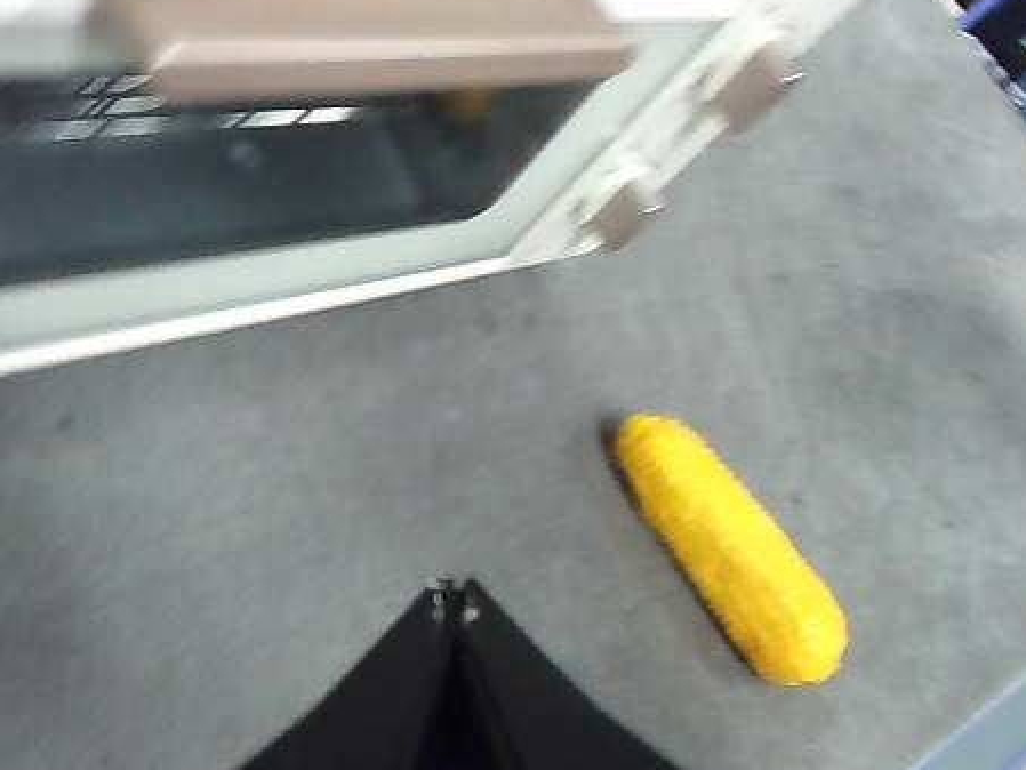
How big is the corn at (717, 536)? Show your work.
True span ≈ 13.5 cm
Endpoints: (624, 416), (828, 678)
Span in pixels = √((828 - 624)² + (678 - 416)²) = 332 px
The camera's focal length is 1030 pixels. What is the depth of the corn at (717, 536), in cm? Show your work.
Depth = focal length × true span / span in pixels = 1030 × 13.5 / 332 = 41.9 cm
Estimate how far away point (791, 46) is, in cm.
35.9
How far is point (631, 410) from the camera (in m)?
0.476
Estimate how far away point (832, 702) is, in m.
0.456
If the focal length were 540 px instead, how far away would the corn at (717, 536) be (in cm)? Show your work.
Depth = focal length × true span / span in pixels = 540 × 13.5 / 332 = 22.0 cm
